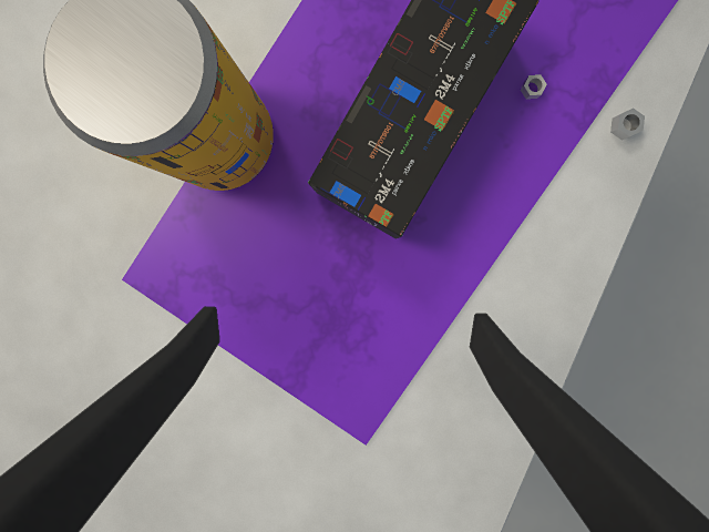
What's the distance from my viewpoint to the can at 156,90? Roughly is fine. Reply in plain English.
Approximately 16 centimetres.
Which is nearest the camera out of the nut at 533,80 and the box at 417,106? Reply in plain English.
The box is closer to the camera.
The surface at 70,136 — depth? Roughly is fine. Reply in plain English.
Approximately 28 centimetres.
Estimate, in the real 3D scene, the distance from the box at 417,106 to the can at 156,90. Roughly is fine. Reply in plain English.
13 centimetres or so.
